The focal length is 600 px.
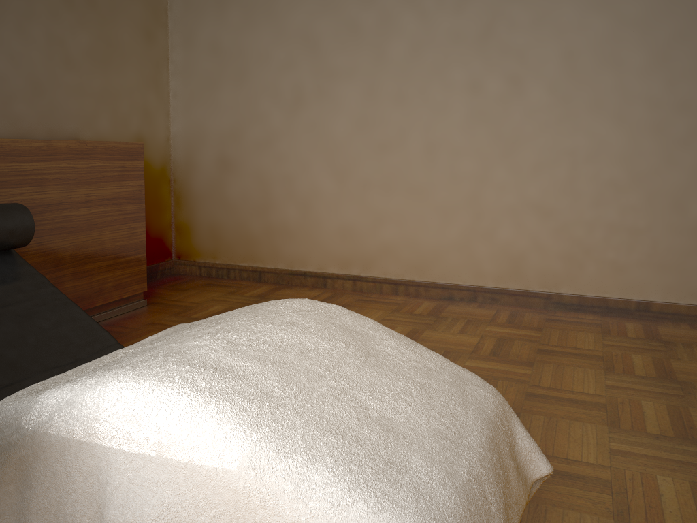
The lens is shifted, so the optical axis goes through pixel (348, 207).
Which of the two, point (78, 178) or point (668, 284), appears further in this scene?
point (668, 284)

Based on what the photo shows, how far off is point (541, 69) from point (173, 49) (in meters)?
2.39

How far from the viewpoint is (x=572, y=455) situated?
1701 mm

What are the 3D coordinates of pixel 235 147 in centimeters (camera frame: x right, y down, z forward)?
(-74, -39, 393)

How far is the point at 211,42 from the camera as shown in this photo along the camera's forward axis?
3937mm

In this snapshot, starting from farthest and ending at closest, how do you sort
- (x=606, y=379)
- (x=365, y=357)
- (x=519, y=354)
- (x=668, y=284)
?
(x=668, y=284) > (x=519, y=354) > (x=606, y=379) > (x=365, y=357)

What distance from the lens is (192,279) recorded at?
4.00m

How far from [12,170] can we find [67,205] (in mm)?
325

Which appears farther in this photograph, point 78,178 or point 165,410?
point 78,178

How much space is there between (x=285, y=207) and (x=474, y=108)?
1327 millimetres

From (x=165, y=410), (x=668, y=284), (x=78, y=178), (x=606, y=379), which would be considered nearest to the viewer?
(x=165, y=410)

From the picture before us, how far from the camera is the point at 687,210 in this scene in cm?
300

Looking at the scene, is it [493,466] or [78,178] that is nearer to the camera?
[493,466]

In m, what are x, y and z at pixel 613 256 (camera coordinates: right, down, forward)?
(1.39, 0.26, 3.15)

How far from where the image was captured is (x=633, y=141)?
3.06 metres

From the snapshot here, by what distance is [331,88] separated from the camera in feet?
12.0

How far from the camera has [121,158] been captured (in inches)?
121

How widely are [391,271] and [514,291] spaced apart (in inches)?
28.3

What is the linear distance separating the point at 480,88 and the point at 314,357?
2549 millimetres

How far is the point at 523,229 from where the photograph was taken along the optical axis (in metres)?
3.30

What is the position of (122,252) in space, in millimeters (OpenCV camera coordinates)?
(-1172, 236, 3112)

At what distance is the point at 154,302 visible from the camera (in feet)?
11.2

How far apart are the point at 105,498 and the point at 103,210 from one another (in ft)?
7.57
